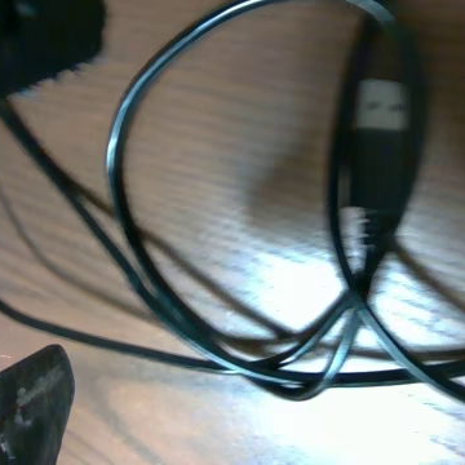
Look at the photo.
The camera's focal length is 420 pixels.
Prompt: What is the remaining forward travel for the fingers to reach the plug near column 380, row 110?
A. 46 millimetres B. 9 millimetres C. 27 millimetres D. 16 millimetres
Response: A

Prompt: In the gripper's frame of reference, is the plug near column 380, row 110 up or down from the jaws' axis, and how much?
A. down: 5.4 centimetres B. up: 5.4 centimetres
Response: B

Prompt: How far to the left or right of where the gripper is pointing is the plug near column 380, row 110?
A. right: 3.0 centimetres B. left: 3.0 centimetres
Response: A

